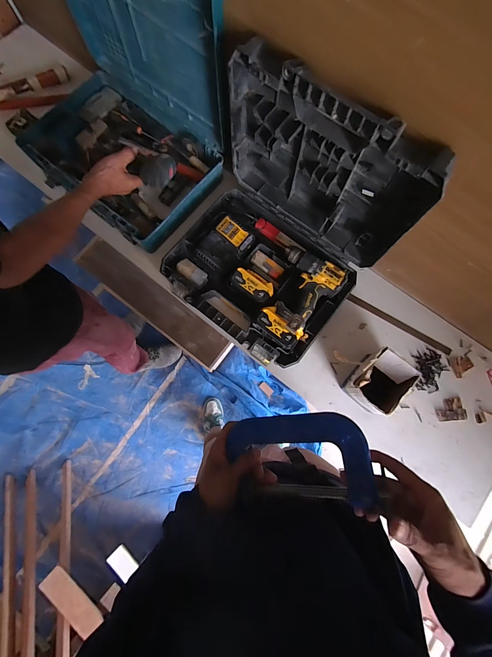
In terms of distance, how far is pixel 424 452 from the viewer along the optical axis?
701mm

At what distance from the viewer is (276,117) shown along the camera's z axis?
61.5 cm

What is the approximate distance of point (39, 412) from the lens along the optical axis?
1.44 metres

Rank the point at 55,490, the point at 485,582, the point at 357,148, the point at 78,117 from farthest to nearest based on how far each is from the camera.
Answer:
1. the point at 55,490
2. the point at 78,117
3. the point at 357,148
4. the point at 485,582

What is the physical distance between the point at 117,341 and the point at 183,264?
0.40 metres

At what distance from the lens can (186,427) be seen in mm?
1432

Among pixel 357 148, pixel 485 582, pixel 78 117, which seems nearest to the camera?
pixel 485 582

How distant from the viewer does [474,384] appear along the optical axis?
0.73 m

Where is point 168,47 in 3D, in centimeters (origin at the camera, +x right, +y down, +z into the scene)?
(-17.6, -63.8, 64.0)

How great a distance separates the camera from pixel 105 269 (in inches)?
44.58

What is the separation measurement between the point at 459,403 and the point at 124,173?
0.98m

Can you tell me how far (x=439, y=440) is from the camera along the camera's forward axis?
705 mm

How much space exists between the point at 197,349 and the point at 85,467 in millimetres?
963

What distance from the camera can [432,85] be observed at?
40.2 cm

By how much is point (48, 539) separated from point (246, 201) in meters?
1.74

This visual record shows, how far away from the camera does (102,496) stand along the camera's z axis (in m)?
1.38

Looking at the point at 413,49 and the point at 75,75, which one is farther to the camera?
the point at 75,75

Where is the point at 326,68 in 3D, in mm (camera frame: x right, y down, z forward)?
(137, -438, 477)

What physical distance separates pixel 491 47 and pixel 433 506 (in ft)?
1.82

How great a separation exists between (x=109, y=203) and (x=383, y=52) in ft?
2.22

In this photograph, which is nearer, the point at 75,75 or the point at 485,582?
the point at 485,582

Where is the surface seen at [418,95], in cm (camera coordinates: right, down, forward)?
(25.8, -34.7, 42.0)

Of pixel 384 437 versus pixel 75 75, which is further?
pixel 75 75
